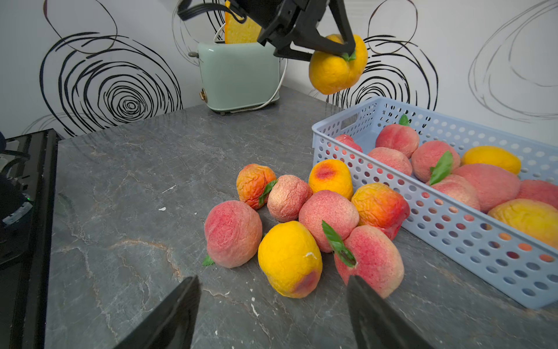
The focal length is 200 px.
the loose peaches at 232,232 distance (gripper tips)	5 inches.
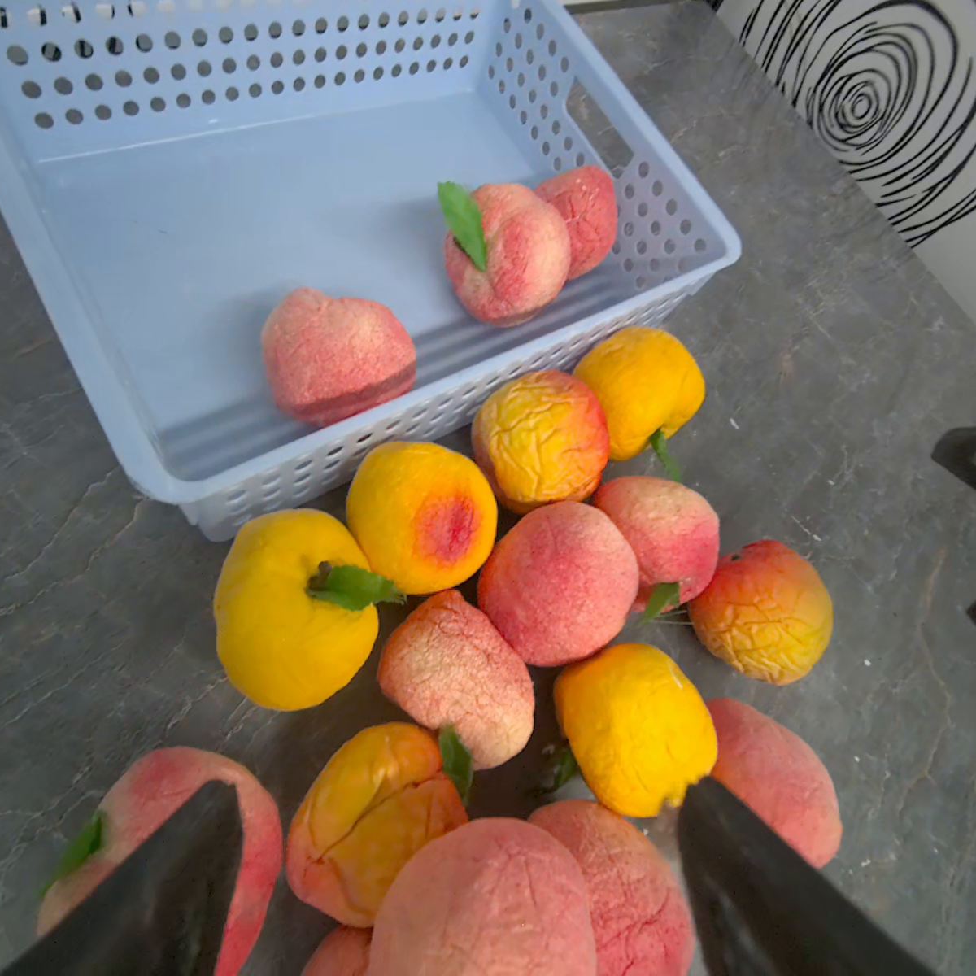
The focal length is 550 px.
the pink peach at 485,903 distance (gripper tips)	3 inches.
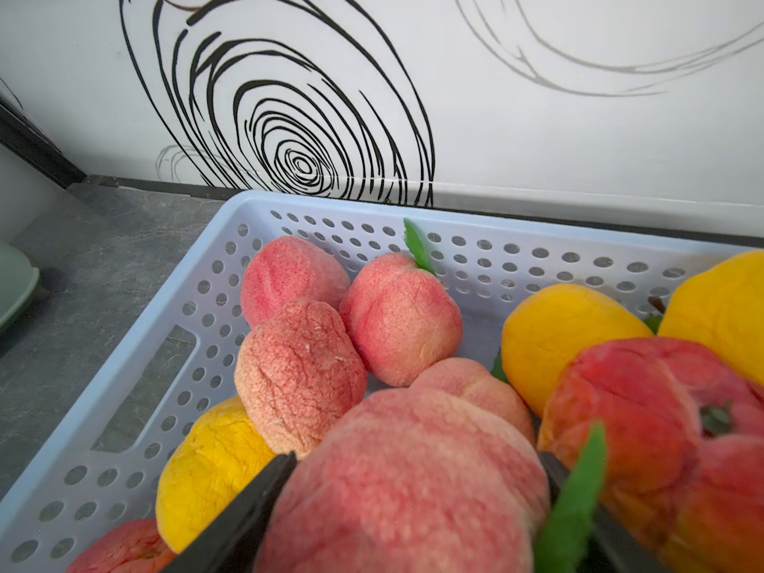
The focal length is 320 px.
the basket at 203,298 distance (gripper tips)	7 inches.
